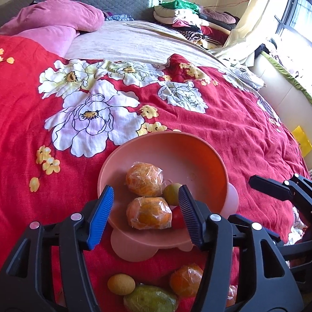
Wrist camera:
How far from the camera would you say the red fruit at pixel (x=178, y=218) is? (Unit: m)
0.146
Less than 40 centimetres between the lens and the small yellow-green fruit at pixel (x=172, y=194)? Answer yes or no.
Yes.
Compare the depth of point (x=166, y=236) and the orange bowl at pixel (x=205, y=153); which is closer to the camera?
point (x=166, y=236)
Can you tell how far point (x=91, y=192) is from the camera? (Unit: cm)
14.4
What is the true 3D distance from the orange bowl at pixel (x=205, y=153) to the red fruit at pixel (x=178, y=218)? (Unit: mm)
94
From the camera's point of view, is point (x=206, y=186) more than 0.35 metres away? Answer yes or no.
No.
